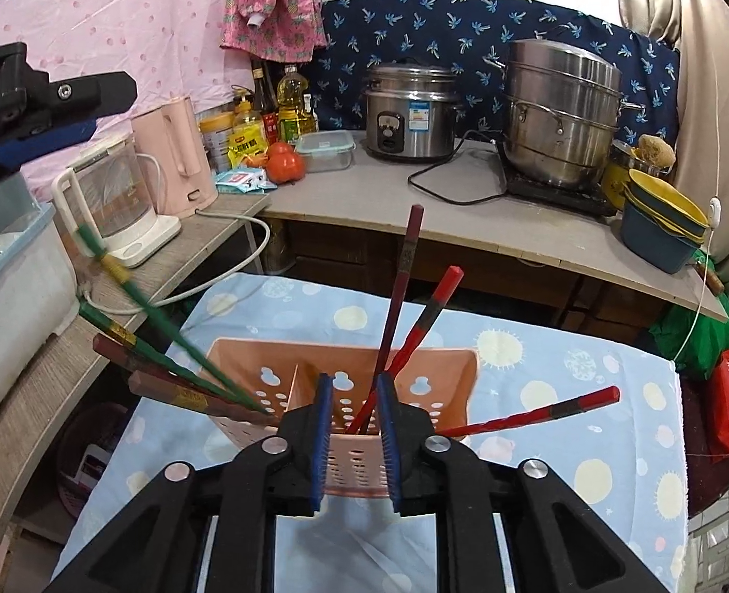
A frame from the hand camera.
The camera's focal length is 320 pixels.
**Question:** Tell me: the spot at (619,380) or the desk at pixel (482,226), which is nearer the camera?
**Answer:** the spot at (619,380)

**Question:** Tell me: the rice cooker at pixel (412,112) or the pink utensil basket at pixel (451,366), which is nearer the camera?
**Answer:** the pink utensil basket

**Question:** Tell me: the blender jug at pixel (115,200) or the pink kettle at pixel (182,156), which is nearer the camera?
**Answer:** the blender jug

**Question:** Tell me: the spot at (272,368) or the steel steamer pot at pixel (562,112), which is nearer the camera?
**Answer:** the spot at (272,368)

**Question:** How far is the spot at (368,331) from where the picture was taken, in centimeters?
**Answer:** 41.1 cm

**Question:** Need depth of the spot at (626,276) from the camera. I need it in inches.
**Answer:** 17.3 in

